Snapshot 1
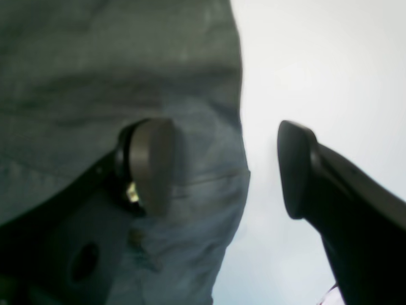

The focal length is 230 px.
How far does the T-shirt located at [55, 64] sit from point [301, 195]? 11.2 cm
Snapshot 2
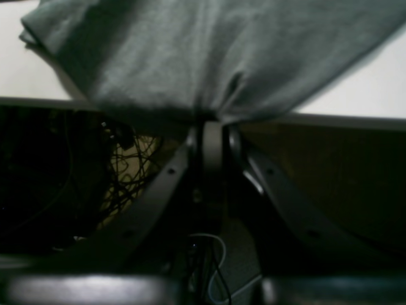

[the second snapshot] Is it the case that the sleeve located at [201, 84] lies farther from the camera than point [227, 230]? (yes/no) no
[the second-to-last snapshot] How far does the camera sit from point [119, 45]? 10.5 cm
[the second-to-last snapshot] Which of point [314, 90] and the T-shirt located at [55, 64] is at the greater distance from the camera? point [314, 90]
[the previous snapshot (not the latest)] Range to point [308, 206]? 8.1 cm
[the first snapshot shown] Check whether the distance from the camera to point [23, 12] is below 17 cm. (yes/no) yes
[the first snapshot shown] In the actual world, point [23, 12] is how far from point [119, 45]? 3.4 cm
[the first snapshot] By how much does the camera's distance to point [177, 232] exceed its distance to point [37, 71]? 6.6 cm
